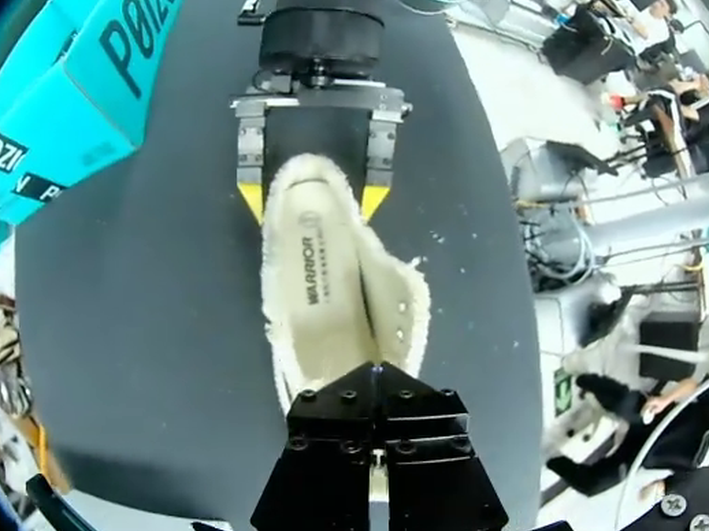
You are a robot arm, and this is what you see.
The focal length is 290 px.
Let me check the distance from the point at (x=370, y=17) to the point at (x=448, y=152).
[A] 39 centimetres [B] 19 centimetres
B
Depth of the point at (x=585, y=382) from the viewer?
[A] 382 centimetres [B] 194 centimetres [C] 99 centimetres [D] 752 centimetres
C
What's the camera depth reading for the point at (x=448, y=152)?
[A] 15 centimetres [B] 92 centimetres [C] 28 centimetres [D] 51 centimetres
C
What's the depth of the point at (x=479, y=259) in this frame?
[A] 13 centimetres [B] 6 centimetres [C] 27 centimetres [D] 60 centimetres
C
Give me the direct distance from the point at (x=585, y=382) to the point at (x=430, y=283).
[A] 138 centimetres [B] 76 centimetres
A
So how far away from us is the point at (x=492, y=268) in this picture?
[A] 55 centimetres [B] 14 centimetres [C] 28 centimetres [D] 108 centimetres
C
